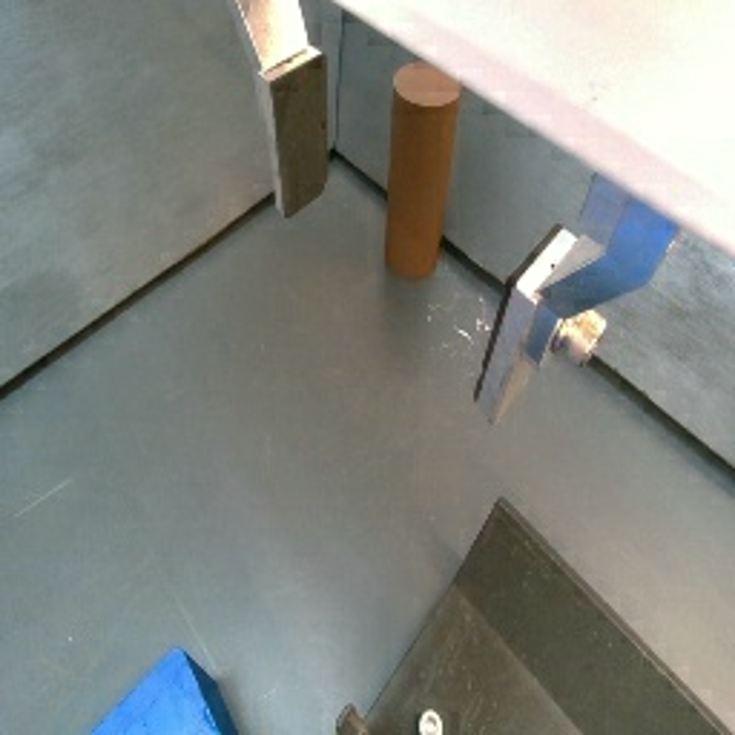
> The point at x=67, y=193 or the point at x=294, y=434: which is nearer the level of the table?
The point at x=294, y=434
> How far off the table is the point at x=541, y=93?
Approximately 19.4 cm
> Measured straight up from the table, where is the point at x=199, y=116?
Approximately 5.4 cm
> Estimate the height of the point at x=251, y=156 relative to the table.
Approximately 2.7 cm
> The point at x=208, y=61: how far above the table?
Approximately 7.3 cm
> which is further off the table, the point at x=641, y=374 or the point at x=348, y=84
The point at x=348, y=84
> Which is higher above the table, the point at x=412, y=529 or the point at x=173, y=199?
The point at x=173, y=199
